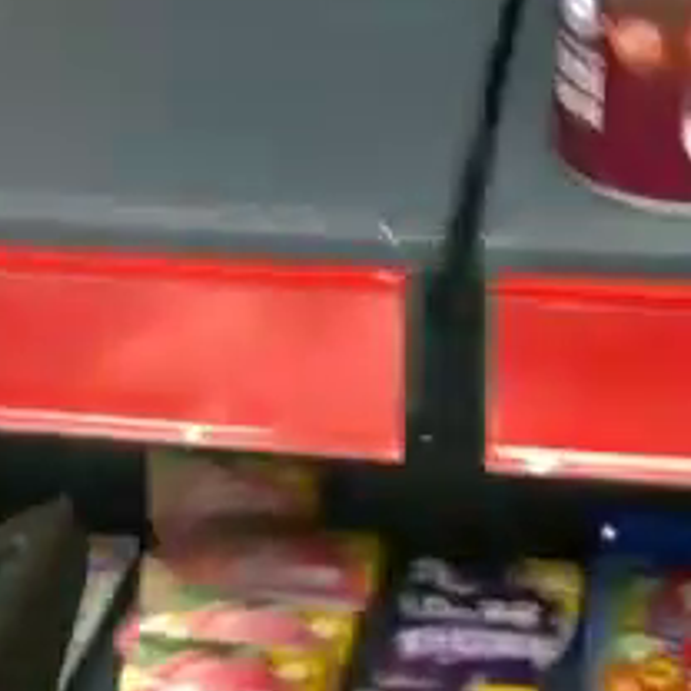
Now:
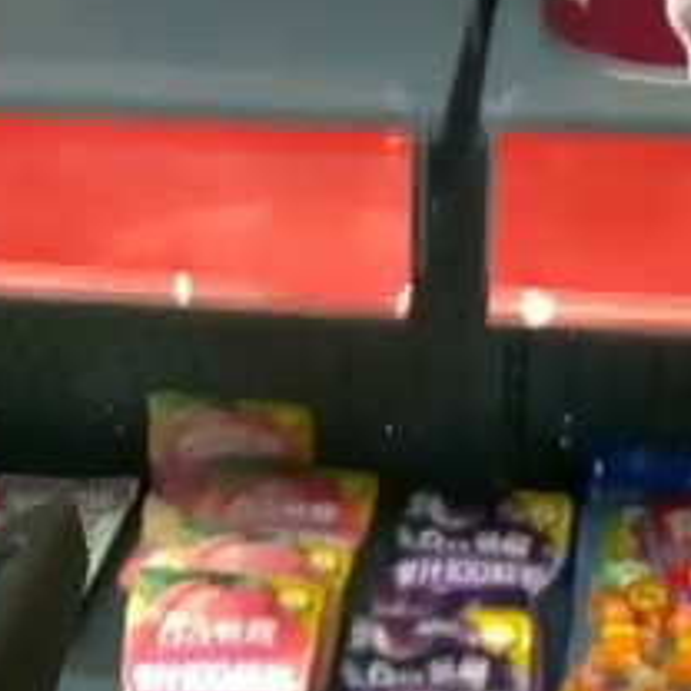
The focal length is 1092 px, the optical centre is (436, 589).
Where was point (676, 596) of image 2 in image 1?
[688, 673]
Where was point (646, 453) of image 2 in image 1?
[657, 518]
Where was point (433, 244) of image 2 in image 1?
[430, 377]
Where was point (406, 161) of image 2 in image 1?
[398, 301]
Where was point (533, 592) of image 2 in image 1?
[541, 666]
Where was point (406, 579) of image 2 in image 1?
[410, 649]
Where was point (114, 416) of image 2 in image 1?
[112, 468]
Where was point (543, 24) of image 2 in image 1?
[550, 151]
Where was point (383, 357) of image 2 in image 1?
hidden
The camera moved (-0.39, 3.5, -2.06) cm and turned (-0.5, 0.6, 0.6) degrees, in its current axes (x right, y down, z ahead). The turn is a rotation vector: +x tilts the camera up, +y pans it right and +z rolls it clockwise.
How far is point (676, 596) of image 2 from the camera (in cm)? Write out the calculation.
In image 1: (688, 673)
Lens distortion: small
With the camera's turn undone = (688, 673) rotated by (0.5, -0.6, -0.6) degrees = (677, 661)
Shift in y = 661 - 596 = 65 px
Pixels from centre = 661 - 589 = 72 px
Depth = (focal length · move down - pixels from centre · move ahead) / shift = (1092 · 3.5 - 72 · (-2.06)) / 65 = (3822 - (-148.32)) / 65 = 3970.32 / 65 = 61.1 cm
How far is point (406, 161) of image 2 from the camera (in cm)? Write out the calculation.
In image 1: (398, 301)
Lens distortion: small
With the camera's turn undone = (398, 301) rotated by (0.5, -0.6, -0.6) degrees = (383, 291)
Shift in y = 291 - 161 = 130 px
Pixels from centre = 291 - 589 = -298 px
Depth = (focal length · move down - pixels from centre · move ahead) / shift = (1092 · 3.5 - (-298) · (-2.06)) / 130 = (3822 - 613.88) / 130 = 3208.12 / 130 = 24.7 cm
